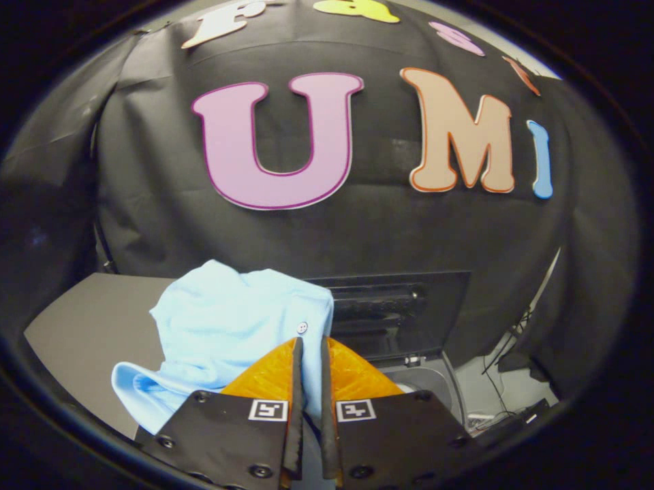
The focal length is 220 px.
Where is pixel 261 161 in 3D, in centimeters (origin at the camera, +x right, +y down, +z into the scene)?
(-11.5, -17.2, 36.2)

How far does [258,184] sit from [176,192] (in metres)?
0.179

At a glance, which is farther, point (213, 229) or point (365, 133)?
point (213, 229)

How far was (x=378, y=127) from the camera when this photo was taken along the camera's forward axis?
1.085ft

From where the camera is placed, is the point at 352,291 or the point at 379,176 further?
the point at 379,176

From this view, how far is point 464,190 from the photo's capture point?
400 mm

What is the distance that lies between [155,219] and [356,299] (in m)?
0.447

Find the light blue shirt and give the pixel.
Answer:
(231, 320)

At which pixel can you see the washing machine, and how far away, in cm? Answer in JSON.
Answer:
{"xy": [422, 382], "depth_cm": 30.7}

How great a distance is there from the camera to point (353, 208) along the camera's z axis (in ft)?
1.338

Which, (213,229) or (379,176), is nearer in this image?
(379,176)

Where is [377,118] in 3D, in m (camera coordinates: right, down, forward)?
(0.088, -0.253, 0.322)

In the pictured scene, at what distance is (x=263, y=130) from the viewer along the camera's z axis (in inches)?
13.12

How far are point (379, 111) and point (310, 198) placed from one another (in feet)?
0.737

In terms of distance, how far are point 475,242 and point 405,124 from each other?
35.1cm

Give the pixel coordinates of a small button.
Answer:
(301, 327)

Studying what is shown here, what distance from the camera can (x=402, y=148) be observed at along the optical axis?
34.9 cm

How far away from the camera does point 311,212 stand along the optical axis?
0.408 metres

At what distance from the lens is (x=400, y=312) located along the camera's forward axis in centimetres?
33.1

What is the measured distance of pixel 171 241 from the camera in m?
0.408
